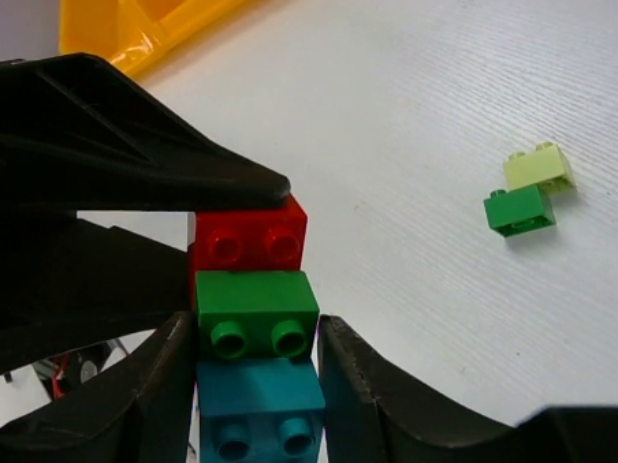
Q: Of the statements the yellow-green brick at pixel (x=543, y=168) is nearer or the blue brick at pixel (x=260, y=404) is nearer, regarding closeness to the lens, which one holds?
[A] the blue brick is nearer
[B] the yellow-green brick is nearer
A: [A] the blue brick is nearer
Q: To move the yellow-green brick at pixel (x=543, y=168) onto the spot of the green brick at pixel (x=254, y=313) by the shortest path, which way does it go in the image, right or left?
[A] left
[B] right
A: [A] left
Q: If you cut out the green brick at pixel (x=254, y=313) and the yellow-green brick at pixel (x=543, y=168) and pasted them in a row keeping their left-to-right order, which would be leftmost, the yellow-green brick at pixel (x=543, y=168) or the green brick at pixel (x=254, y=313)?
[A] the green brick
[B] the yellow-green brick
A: [A] the green brick
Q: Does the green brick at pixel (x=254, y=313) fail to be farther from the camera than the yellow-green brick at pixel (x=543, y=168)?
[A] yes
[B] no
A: [A] yes
